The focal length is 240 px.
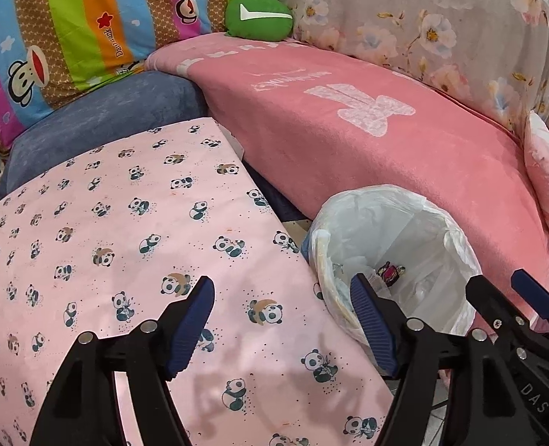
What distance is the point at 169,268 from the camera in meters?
0.257

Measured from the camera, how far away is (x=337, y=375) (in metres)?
0.195

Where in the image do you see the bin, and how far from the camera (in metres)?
[436, 214], 0.320 metres

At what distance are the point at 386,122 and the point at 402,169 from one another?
152 millimetres

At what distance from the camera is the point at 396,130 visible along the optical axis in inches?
16.77

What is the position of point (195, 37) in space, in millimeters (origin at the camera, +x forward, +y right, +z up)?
(851, -389, 886)

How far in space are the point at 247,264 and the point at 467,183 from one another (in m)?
0.425

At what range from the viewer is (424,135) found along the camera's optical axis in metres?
0.433

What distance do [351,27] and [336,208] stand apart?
38.79 inches

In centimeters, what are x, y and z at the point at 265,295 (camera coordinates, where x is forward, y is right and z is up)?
(24.7, -1.0, -7.7)

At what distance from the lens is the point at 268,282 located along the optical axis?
25.7 centimetres

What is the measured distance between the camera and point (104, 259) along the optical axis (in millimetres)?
252

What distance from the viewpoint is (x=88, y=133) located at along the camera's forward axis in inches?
19.13

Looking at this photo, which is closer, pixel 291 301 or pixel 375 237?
pixel 291 301

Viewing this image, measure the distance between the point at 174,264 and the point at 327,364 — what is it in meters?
0.199

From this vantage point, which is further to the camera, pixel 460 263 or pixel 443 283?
pixel 443 283

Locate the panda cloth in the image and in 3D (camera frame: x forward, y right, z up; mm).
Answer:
[124, 233], at (280, -203, -16)

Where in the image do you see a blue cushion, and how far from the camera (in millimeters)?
[105,109], 559 millimeters

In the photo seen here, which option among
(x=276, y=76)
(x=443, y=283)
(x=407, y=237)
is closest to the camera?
(x=443, y=283)

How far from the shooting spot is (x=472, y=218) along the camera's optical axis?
29.9 centimetres
